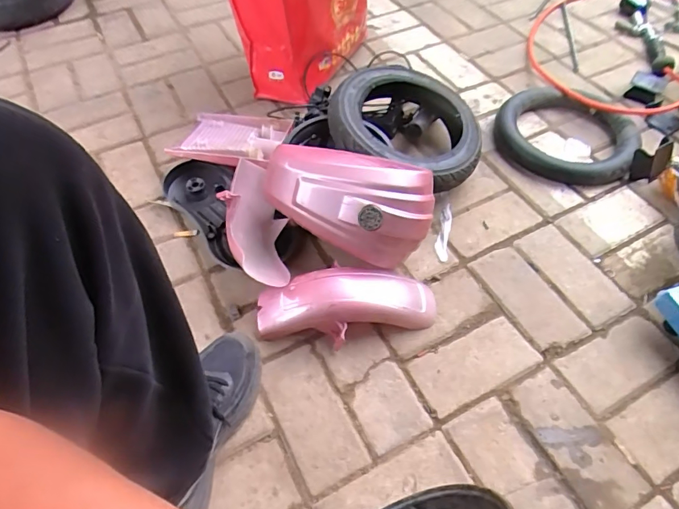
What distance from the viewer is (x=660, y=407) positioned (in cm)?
61.8

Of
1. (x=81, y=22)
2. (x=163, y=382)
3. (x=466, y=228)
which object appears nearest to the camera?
(x=163, y=382)

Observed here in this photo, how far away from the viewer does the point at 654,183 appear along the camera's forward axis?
84.5 cm

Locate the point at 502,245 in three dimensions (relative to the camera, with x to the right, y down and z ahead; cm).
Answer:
(28.6, -1.5, 78.0)

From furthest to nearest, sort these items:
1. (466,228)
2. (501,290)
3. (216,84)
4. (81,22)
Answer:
(81,22), (216,84), (466,228), (501,290)

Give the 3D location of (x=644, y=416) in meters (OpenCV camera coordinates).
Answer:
(0.418, 0.223, 0.610)

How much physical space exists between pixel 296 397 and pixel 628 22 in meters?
1.32

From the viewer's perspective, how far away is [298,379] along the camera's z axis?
64.2 cm

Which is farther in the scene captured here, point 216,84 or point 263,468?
point 216,84

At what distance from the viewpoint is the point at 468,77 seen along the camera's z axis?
1.11 meters

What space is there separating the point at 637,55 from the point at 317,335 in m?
1.10

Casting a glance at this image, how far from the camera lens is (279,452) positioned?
0.59 meters

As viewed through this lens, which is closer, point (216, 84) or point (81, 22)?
point (216, 84)

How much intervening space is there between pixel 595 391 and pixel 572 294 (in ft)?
0.51

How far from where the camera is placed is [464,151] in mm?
803

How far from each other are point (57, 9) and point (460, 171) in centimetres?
120.8

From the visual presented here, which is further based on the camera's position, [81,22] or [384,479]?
[81,22]

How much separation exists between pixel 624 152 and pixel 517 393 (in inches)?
21.59

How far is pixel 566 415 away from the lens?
61.4cm

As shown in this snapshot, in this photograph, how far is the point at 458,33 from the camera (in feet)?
4.01

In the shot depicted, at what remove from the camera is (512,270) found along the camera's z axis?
2.440 feet

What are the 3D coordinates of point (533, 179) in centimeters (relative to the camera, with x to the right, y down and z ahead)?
(38.1, -14.8, 87.4)

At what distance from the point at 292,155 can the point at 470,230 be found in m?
0.34
